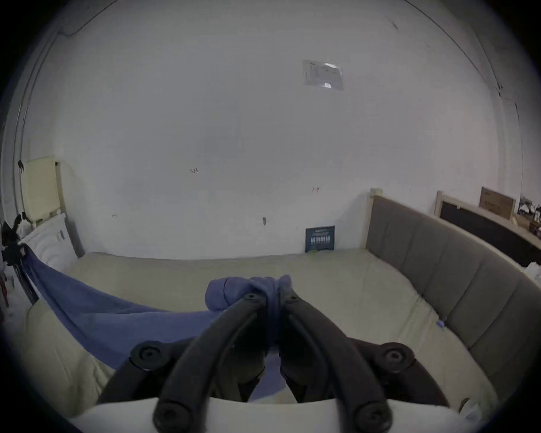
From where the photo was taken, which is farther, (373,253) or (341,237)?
(341,237)

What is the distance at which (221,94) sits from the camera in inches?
25.40

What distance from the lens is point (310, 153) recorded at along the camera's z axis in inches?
30.48

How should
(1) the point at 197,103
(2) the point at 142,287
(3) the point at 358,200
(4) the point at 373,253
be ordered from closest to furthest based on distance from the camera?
(2) the point at 142,287 → (1) the point at 197,103 → (4) the point at 373,253 → (3) the point at 358,200

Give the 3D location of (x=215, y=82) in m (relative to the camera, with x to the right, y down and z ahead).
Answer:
(-0.273, -0.650, 0.621)

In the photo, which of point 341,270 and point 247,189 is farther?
point 247,189

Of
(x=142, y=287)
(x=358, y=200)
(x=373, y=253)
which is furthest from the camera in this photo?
(x=358, y=200)

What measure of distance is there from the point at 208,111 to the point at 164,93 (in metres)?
0.299

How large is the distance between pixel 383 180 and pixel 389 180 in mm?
57

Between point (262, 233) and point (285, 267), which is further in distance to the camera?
point (262, 233)

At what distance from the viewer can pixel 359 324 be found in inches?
15.90

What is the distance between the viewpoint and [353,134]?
29.54 inches

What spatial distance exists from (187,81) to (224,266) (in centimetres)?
97.1

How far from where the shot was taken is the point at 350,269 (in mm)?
699

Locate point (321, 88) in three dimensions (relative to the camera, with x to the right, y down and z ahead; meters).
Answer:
(0.252, -0.649, 0.664)

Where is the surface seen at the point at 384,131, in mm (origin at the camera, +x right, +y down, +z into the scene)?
(665, -500, 747)

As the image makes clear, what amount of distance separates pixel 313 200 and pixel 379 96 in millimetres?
762

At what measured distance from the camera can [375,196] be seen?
793 millimetres

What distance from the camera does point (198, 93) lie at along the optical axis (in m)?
0.631

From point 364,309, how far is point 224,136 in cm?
91.3

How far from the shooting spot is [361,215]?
0.897 meters

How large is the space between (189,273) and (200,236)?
21.3 centimetres

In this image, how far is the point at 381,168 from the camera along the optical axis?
814 mm
